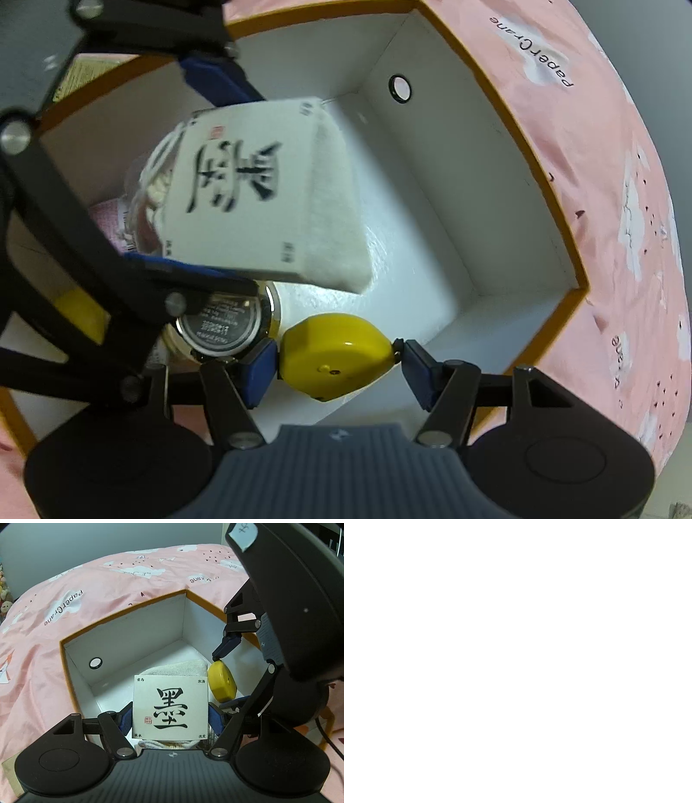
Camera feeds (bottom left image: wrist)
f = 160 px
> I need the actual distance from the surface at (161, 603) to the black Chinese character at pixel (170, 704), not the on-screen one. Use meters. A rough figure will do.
0.16 meters
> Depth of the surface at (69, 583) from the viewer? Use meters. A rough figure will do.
0.42 meters
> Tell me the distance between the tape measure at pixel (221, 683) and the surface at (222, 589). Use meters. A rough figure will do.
0.23 meters
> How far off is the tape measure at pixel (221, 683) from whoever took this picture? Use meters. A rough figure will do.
0.18 meters
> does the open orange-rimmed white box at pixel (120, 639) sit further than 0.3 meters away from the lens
No
